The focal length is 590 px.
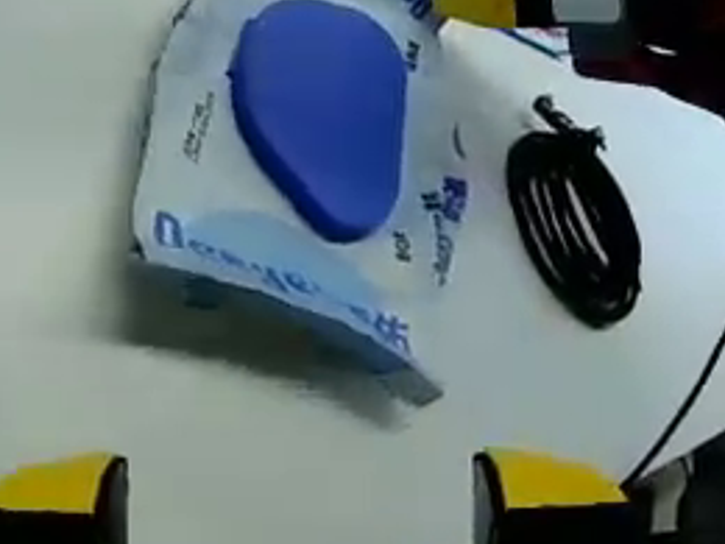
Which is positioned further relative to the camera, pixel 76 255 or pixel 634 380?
pixel 634 380

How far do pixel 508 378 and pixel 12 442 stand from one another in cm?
18.1

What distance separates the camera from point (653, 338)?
331 millimetres

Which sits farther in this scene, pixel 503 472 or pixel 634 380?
pixel 634 380

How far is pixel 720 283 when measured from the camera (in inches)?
18.12

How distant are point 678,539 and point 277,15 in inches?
50.31

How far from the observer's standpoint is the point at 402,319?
0.200m

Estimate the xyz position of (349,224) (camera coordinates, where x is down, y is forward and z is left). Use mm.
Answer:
(-15, 191, 4)

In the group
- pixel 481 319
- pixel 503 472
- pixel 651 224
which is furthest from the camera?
pixel 651 224

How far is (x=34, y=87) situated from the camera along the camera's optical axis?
0.483ft

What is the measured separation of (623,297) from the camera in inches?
11.91

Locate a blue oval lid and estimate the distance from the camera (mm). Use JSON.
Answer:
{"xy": [322, 110], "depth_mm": 200}

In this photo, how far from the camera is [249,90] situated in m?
0.182

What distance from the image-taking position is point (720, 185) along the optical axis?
57.9 centimetres

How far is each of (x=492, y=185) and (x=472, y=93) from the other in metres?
0.055

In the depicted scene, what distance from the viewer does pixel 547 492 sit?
9.7cm

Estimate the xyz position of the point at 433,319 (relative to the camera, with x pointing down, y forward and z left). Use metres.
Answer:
(0.018, 0.216, -0.026)

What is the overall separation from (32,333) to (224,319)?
5.5 cm

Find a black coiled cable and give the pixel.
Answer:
[573,232]
